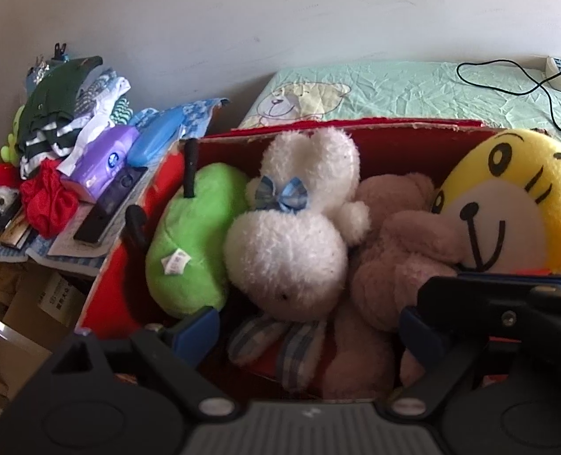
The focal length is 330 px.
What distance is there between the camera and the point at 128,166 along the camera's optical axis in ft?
1.762

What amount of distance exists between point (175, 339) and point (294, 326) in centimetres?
10.9

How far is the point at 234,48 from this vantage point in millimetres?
606

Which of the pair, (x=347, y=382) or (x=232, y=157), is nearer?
(x=347, y=382)

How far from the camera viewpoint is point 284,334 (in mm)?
204

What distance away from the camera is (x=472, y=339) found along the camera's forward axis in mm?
83

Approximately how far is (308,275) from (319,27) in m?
0.543

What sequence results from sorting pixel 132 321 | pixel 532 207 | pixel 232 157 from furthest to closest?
pixel 232 157 → pixel 132 321 → pixel 532 207

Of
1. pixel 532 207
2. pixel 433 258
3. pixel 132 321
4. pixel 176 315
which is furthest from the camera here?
pixel 132 321

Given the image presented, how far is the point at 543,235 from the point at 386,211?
0.092 m

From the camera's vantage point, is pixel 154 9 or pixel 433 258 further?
pixel 154 9

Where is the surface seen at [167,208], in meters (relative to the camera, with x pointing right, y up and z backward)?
(-0.077, 0.013, -0.213)

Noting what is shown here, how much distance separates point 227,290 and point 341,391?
0.088 m

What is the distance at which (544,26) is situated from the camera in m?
0.359

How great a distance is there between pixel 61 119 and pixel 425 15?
703mm

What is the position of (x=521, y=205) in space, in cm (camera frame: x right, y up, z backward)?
(11.2, 1.1, -12.4)

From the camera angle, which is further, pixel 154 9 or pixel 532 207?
pixel 154 9

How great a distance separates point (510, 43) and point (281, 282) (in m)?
0.609

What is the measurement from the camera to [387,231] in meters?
0.177

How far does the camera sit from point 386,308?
160mm

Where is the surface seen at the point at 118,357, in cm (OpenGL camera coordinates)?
(-5.0, -3.9, -8.6)

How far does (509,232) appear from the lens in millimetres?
127

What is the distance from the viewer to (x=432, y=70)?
0.483m
